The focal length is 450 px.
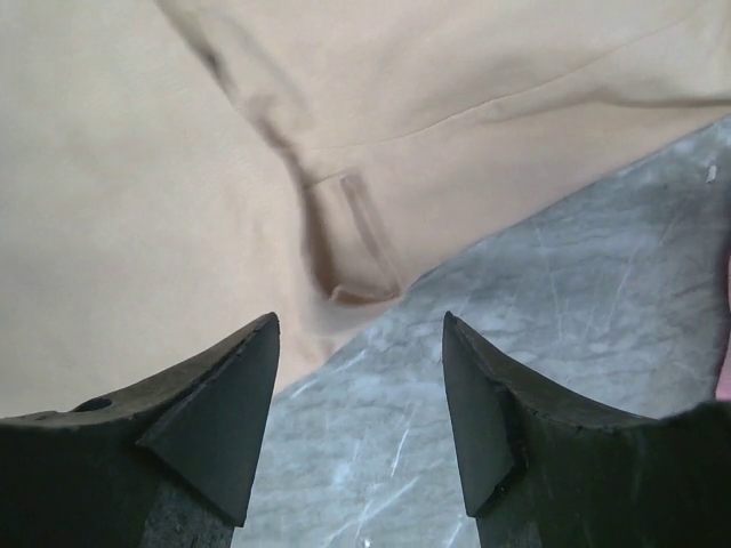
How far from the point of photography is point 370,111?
7.72 inches

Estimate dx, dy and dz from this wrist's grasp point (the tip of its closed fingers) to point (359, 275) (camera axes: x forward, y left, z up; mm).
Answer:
(65, 2, 17)

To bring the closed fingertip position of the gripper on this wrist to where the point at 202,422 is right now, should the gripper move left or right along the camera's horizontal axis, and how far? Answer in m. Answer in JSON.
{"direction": "left", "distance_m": 0.028}

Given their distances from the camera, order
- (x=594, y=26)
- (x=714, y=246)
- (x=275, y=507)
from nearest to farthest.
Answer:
(x=594, y=26)
(x=714, y=246)
(x=275, y=507)

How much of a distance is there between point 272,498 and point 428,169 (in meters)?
0.195

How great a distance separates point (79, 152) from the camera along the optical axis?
7.83 inches

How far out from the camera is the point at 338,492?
0.246 m

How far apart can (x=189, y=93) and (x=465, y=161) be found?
125 mm

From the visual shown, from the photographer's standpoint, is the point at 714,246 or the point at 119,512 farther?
the point at 714,246

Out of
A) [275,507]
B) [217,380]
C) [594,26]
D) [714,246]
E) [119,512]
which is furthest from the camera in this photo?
[275,507]

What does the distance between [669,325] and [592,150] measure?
0.323ft

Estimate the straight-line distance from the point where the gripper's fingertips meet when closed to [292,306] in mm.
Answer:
77

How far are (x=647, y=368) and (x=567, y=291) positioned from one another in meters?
0.062

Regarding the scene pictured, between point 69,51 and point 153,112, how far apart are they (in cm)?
4.1

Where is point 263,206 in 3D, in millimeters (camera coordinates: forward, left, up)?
(206, 51, 30)

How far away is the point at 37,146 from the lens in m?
0.198

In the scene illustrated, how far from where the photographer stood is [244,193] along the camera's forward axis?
8.05 inches

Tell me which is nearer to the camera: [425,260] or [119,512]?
[119,512]

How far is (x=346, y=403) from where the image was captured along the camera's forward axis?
9.14 inches

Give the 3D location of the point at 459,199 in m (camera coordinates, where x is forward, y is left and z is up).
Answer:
(0.206, -0.039, 0.033)

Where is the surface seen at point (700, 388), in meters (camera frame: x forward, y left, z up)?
(0.232, -0.170, -0.061)

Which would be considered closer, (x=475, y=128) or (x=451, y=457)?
(x=475, y=128)

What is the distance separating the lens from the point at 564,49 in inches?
7.48

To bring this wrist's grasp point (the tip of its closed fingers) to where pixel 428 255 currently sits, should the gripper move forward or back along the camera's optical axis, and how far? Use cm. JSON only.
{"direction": "forward", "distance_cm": 6.3}

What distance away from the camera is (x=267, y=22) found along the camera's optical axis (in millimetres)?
186

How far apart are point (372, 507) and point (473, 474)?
17.4 cm

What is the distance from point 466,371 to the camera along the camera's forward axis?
4.22 inches
